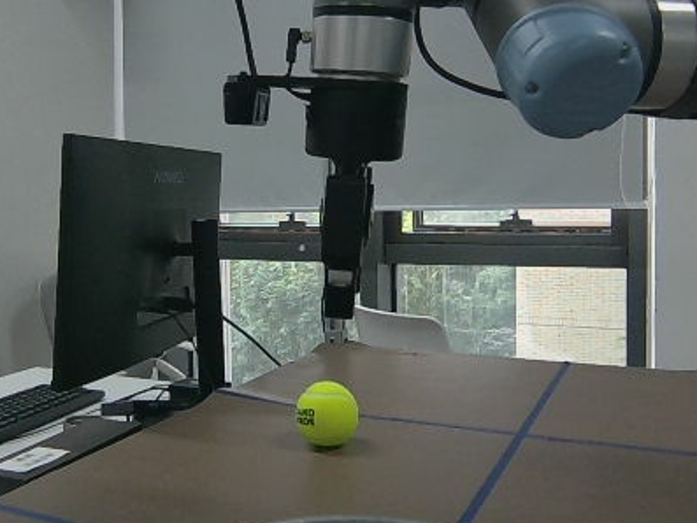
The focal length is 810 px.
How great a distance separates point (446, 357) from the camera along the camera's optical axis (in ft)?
4.327

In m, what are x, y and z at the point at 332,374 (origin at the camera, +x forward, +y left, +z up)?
(1.209, 0.024, -0.166)

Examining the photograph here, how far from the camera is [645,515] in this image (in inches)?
28.07

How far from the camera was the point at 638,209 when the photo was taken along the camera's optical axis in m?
2.518

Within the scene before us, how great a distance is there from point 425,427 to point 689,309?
1.646 metres

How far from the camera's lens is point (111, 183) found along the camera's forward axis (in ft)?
3.461

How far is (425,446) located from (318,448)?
0.114 meters

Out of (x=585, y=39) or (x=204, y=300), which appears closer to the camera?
(x=585, y=39)

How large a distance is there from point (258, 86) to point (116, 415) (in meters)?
0.828

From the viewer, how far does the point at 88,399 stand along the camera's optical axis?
137.6 centimetres

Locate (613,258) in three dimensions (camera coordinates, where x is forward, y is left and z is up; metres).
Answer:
(2.646, -0.833, 0.010)

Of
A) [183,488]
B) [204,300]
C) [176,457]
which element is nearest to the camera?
[183,488]

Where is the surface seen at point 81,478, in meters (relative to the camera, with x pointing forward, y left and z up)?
(0.781, 0.258, -0.210)

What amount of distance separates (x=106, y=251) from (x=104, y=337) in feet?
0.374

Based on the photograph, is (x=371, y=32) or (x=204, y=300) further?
(x=204, y=300)

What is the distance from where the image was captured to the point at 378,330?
2207 millimetres

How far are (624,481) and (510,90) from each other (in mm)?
446

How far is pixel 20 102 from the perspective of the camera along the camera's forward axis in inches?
94.16

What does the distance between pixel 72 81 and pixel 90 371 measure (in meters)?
1.836

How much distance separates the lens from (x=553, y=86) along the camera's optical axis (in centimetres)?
48.8

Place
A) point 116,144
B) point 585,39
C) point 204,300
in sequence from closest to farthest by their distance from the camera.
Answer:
1. point 585,39
2. point 116,144
3. point 204,300

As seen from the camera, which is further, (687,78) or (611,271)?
(611,271)

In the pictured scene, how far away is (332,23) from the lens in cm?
55.3
